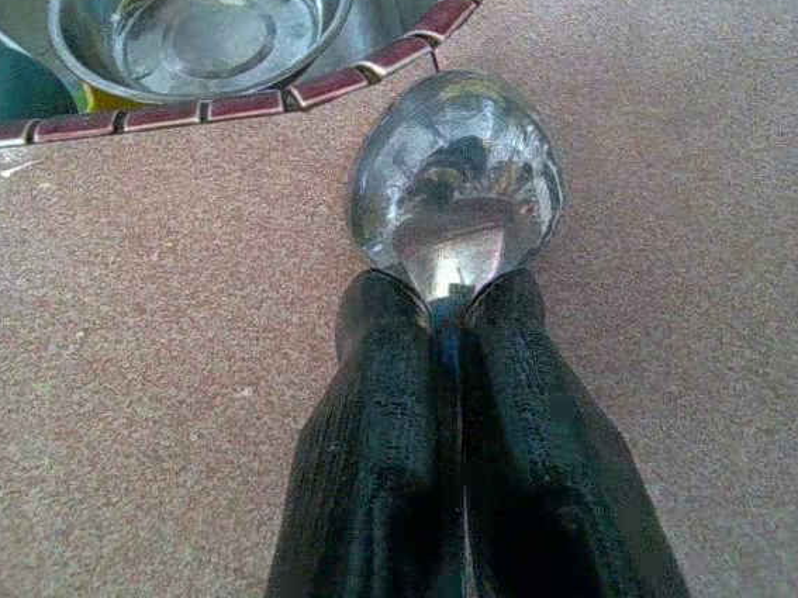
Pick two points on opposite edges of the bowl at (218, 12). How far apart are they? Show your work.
Real span ≈ 13.4 cm
Opposite edges: (49, 12), (346, 12)
Apparent span = 346 − 49 = 297 px
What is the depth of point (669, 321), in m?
0.107
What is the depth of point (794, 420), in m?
0.098
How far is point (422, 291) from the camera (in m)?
0.102
